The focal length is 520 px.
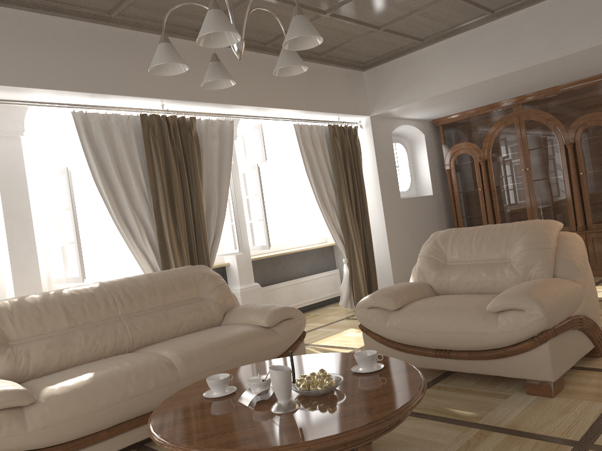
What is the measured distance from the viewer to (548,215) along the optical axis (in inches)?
254

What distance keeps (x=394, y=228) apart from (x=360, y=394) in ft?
15.2

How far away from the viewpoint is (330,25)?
488 centimetres

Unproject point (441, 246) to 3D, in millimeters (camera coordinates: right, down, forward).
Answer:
(1027, 156, 3802)

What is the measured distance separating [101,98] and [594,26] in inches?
169

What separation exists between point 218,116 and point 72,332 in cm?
261

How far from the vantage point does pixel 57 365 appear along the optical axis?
294 cm

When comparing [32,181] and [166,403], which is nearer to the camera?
[166,403]

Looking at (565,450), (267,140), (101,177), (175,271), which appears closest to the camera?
(565,450)

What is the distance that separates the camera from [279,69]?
8.18 feet

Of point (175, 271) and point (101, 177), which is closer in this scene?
point (175, 271)

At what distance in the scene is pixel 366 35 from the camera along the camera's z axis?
5.24m

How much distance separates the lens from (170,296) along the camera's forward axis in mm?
3595

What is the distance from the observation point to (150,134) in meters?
4.38

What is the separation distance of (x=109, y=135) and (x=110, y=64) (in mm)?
549

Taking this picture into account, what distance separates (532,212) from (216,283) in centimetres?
452

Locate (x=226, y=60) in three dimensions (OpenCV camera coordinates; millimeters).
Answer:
(-701, -1555, 4916)

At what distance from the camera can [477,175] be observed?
704 centimetres

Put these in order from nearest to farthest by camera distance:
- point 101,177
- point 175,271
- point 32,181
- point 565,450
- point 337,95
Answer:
point 565,450 → point 175,271 → point 101,177 → point 32,181 → point 337,95

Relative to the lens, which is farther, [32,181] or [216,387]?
[32,181]

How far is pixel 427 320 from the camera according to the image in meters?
3.19

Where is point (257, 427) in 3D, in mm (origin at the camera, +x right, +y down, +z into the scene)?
(-153, 718, 1849)

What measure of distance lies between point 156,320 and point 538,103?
5.34 m
